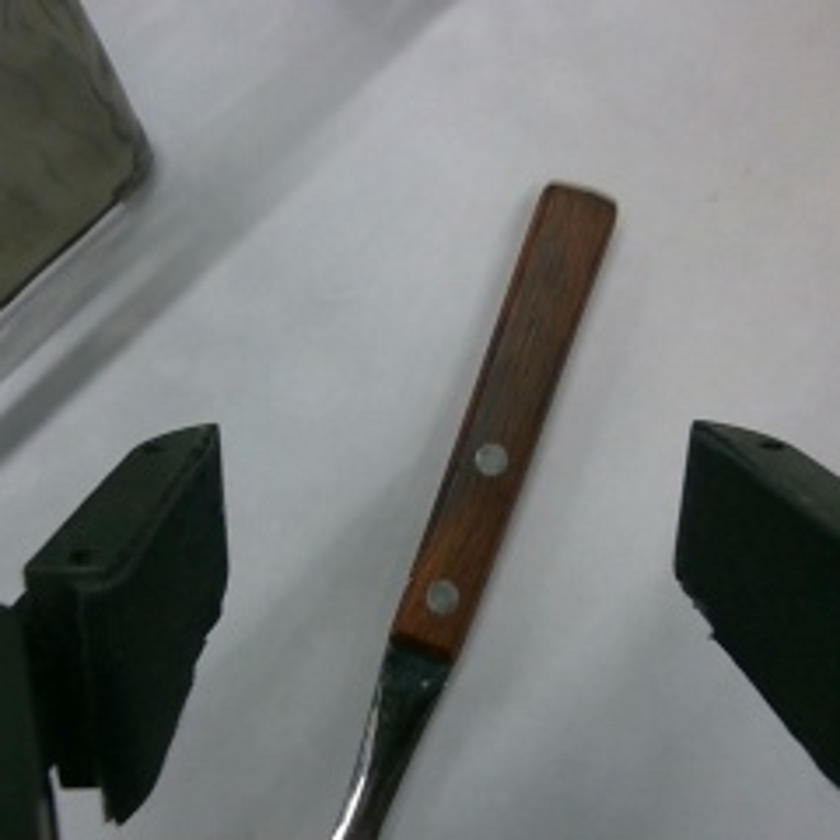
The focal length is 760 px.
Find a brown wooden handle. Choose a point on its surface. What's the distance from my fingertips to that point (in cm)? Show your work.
Where the fingertips would meet: pixel (459, 472), depth ≈ 11.4 cm
Brown wooden handle: pixel (568, 236), depth ≈ 15.3 cm
Ahead = object depth - fingertip depth = 15.3 - 11.4 = 3.9 cm
Right of the fingertips ≈ 2.5 cm
Down from the fingertips ≈ -4.5 cm
Distance = √(ahead² + right² + down²) = √(3.9² + 2.5² + (-4.5)²) = 6.5 cm
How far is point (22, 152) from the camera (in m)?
0.13
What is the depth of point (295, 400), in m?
0.15
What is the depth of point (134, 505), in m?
0.08
